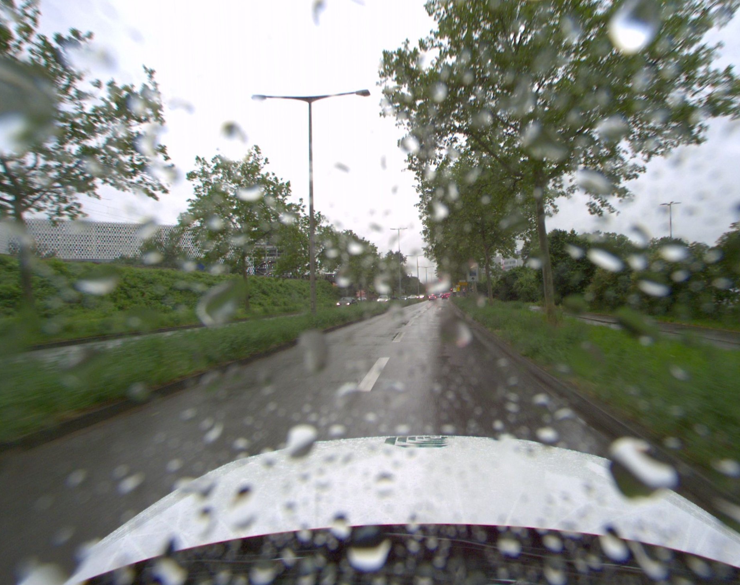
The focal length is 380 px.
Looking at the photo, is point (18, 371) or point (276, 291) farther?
point (276, 291)

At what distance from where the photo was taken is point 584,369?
5.39 m

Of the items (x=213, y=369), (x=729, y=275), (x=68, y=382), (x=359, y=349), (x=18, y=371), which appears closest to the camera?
(x=68, y=382)

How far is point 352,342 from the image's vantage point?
12.0 m

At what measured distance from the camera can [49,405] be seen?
493cm

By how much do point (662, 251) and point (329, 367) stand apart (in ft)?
57.8

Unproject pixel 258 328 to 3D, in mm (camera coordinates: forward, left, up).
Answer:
(10065, 2750, -888)

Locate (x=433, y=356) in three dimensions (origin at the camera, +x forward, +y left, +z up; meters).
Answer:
(8.80, -1.51, -1.46)

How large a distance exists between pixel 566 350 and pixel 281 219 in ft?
84.1

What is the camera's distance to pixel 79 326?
621 inches

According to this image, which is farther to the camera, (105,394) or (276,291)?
(276,291)

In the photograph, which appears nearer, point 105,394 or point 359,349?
point 105,394

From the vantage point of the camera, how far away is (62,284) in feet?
113

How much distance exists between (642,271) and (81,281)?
137 feet

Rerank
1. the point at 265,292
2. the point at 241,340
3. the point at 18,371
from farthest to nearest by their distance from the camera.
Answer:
the point at 265,292 → the point at 241,340 → the point at 18,371

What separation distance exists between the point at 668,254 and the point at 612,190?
875cm

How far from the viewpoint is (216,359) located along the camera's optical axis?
7943 millimetres

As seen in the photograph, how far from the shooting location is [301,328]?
1305cm

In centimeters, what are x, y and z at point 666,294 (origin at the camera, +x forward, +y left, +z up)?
(1690, -1419, -9)

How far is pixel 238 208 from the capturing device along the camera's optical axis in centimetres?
2715

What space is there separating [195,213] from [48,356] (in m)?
25.3

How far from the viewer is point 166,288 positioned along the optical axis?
4332 centimetres

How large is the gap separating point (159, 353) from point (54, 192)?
45.3 ft
